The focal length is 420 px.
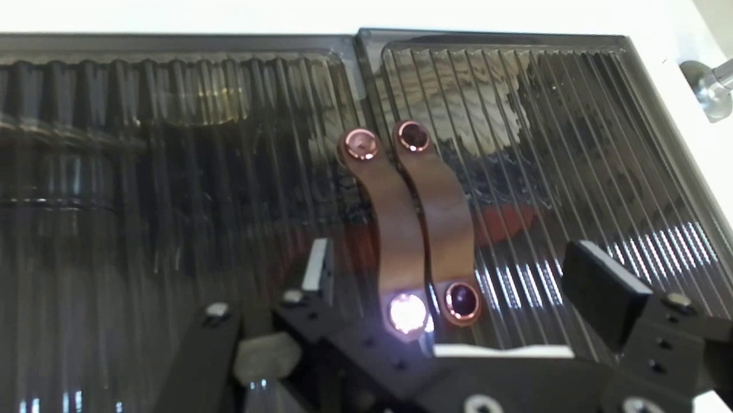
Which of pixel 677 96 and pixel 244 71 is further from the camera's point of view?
pixel 677 96

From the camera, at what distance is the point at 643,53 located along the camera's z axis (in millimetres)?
276

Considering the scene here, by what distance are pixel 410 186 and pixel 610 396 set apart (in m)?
0.126

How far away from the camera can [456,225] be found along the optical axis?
18.3cm

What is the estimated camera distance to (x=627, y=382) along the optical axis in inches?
3.04

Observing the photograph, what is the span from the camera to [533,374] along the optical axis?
0.296 ft

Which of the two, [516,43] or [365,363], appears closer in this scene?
[365,363]

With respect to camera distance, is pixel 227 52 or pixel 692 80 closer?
pixel 227 52

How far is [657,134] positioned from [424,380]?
0.262 metres

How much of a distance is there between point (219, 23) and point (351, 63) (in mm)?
65

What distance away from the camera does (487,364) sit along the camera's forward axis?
3.67 inches

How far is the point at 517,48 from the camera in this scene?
0.260 m

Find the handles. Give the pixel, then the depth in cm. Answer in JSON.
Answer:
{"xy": [401, 229], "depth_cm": 17.8}

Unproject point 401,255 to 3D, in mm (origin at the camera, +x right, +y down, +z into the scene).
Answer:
(15, 21, 176)

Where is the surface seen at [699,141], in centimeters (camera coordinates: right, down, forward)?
(20.7, -4.0, 26.1)

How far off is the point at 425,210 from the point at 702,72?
1.898 feet

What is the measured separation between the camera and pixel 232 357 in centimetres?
9.3

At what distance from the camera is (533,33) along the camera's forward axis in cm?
25.9
